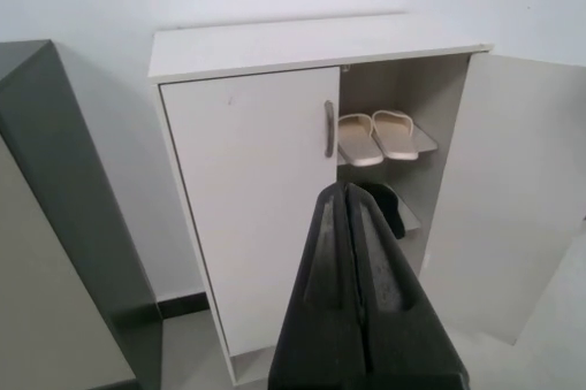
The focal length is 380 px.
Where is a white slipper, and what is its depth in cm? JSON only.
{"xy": [390, 121], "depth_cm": 77.3}
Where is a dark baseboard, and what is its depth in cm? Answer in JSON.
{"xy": [191, 304], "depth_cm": 108.2}
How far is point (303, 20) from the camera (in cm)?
74.4
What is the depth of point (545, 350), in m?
1.03
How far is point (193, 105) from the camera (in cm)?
50.7
